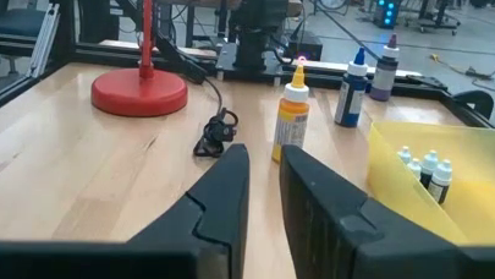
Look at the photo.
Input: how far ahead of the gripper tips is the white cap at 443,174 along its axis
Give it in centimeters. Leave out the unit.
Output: 27.1
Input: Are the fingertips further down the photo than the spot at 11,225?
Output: no
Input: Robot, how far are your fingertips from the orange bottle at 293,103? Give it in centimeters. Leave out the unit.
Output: 34.7
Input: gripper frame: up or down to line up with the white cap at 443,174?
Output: down
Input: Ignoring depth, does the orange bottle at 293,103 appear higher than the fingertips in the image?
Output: yes
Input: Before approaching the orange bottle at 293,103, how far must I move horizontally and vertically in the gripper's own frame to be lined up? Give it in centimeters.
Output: 6.4 to the right / 9.6 down
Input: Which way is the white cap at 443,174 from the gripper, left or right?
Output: right
